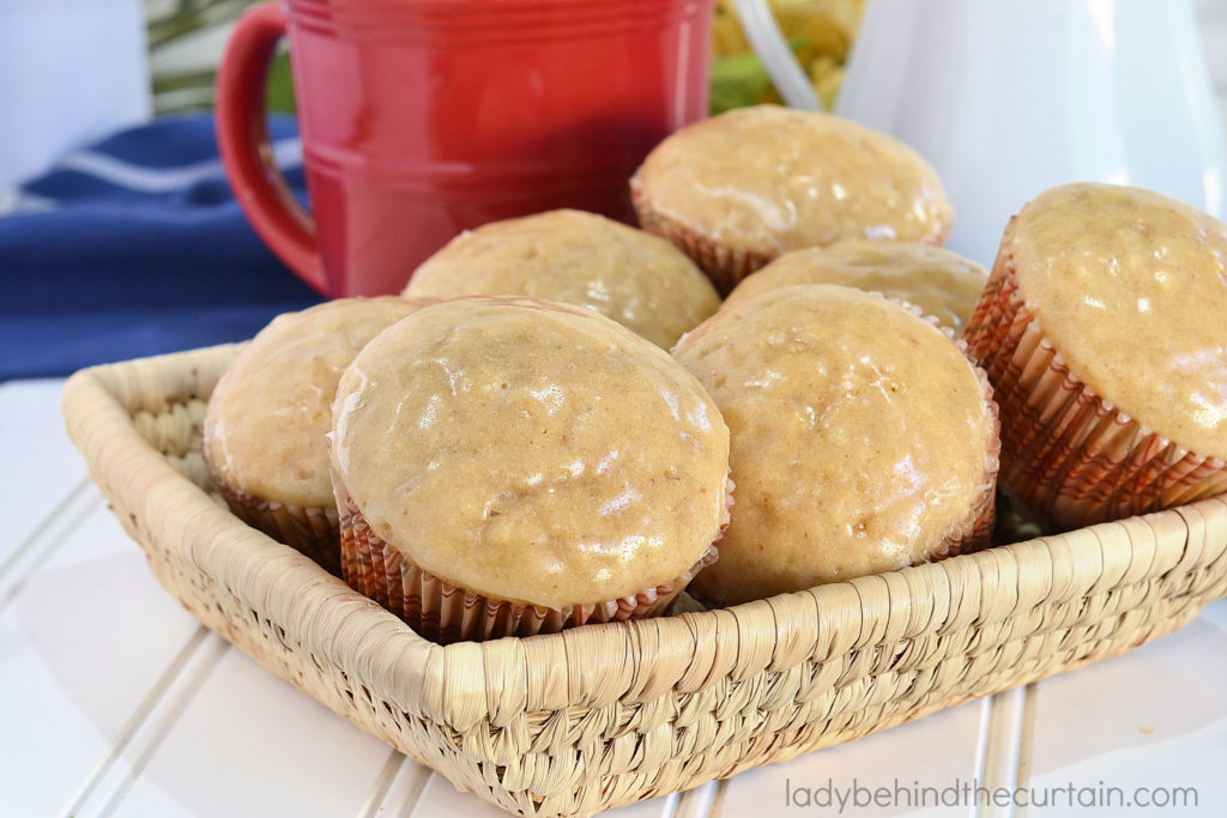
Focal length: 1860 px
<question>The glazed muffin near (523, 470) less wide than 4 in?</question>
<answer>yes</answer>
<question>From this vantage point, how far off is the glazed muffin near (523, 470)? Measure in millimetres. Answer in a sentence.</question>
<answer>From the viewpoint of this photo, the glazed muffin near (523, 470) is 322 mm away.</answer>
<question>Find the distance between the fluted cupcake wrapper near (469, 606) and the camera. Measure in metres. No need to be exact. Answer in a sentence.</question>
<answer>The estimated depth of the fluted cupcake wrapper near (469, 606) from the camera is 0.32 m.</answer>
